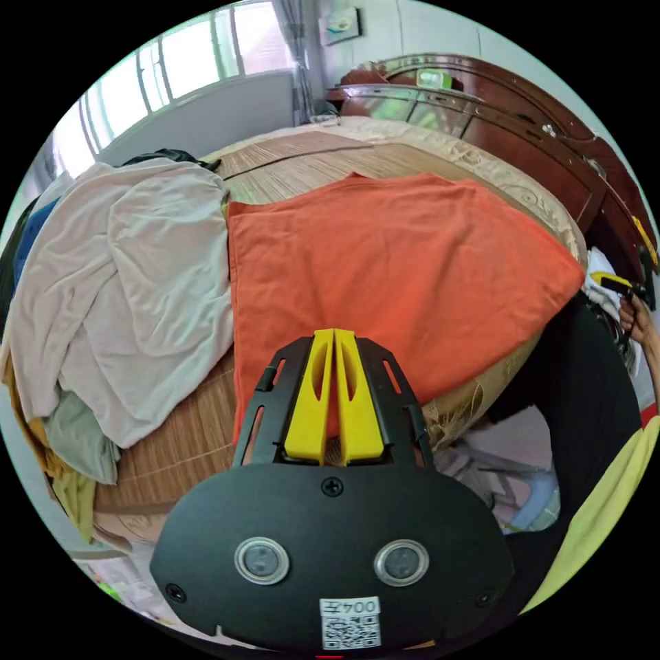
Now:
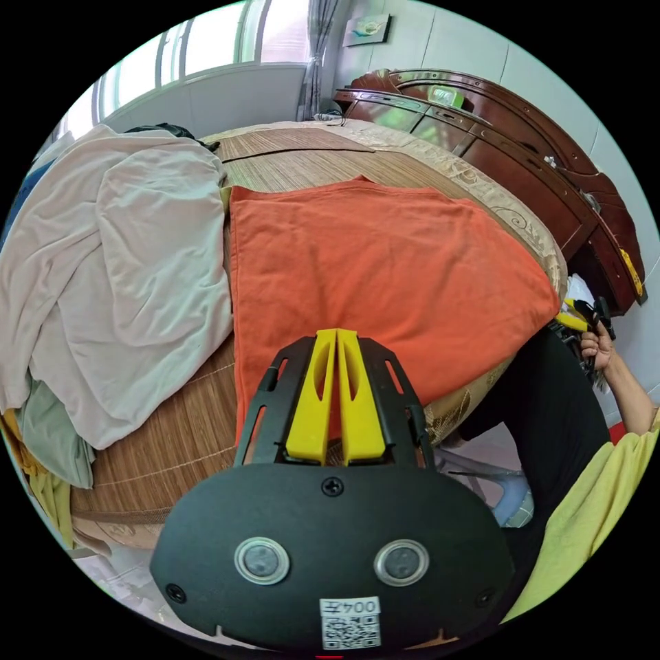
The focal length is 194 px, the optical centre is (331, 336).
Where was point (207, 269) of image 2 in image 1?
[214, 283]
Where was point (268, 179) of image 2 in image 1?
[268, 190]
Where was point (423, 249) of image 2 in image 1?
[422, 237]
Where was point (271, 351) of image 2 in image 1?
[268, 354]
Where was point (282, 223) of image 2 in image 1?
[277, 232]
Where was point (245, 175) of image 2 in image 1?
[246, 189]
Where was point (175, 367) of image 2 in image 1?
[188, 373]
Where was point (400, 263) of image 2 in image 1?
[396, 255]
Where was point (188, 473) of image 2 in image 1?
[198, 465]
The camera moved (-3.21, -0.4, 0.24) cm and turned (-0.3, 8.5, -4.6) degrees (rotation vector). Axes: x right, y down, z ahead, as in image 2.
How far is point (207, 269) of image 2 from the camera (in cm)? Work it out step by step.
In image 1: (214, 283)
Lens distortion: too large to triangulate
Depth by eye ≈ 18.4 cm
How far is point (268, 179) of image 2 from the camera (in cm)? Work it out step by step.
In image 1: (268, 190)
Lens distortion: too large to triangulate
Depth by eye ≈ 33.0 cm
